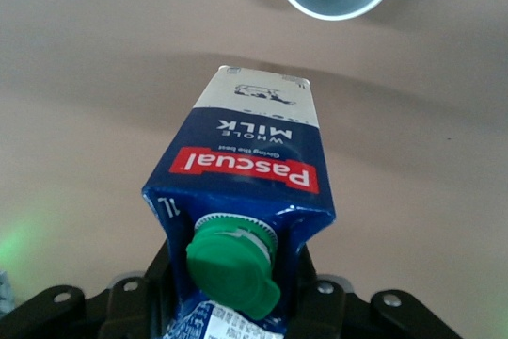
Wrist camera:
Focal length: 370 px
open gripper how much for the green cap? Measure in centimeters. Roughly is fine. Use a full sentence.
Measured across, the green cap comes to 3 cm.
